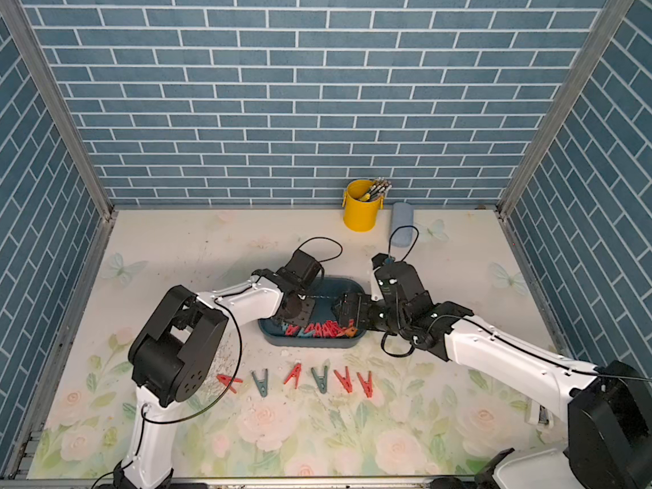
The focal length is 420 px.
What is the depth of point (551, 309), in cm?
107.1
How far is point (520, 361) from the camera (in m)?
0.52
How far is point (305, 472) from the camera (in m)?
0.79
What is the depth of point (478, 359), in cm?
56.8
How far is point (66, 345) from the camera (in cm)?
98.1
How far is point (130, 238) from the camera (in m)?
1.18
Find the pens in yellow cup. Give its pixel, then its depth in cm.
(377, 191), 105.4 cm
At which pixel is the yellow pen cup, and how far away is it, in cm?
(361, 214), 114.8 cm
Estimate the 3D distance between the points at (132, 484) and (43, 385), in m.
0.44
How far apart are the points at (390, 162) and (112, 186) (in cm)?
79.2
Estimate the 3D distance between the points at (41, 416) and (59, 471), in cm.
13.8
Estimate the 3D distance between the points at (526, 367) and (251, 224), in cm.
83.2
